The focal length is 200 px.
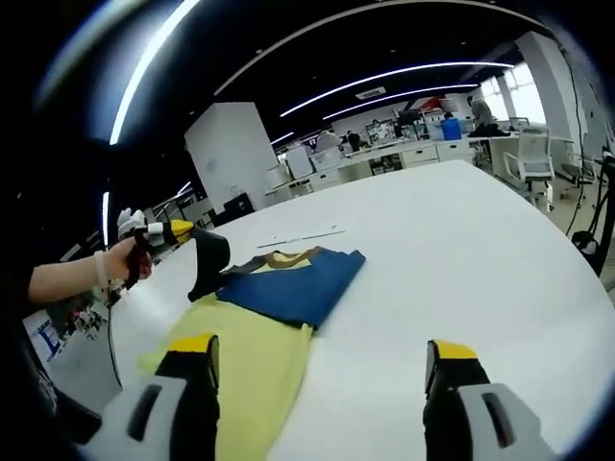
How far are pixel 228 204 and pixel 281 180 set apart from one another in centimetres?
87.1

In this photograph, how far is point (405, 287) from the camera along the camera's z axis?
231 mm

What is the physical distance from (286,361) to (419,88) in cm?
659.2

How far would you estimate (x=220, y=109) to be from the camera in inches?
90.52

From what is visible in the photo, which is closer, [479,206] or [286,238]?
[479,206]

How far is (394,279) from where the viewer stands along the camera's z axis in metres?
0.25

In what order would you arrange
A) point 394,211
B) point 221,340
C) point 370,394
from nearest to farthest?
point 370,394, point 221,340, point 394,211

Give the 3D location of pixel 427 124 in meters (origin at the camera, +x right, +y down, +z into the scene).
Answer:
(1.408, -1.590, 2.041)

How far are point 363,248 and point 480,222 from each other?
0.734 ft

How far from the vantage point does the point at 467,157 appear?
153.6 centimetres

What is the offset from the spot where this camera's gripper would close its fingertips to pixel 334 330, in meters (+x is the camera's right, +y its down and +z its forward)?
(0.006, 0.042, 0.087)

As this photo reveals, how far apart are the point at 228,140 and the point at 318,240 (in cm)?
286.8

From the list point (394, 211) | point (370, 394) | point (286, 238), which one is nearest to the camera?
point (370, 394)

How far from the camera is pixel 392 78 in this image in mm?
3837

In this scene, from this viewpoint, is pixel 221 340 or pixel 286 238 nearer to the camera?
pixel 221 340

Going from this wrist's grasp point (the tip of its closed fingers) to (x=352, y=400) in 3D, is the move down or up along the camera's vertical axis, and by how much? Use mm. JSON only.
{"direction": "down", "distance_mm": 75}

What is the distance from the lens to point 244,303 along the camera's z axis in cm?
32.7

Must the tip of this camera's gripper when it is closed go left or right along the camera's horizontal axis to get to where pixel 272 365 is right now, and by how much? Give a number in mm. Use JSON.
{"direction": "left", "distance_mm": 64}

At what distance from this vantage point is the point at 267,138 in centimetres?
312.0

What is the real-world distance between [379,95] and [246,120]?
13.486 ft

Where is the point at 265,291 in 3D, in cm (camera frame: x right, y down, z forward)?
(-9.3, 8.0, 33.5)

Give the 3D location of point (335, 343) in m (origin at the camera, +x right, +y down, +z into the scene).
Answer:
(0.017, 0.104, 0.198)

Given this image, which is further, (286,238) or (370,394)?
(286,238)

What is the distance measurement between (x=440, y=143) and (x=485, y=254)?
80.16 inches

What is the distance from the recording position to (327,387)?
0.15 meters

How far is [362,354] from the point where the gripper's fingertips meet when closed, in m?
0.07

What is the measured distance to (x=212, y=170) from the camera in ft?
8.85
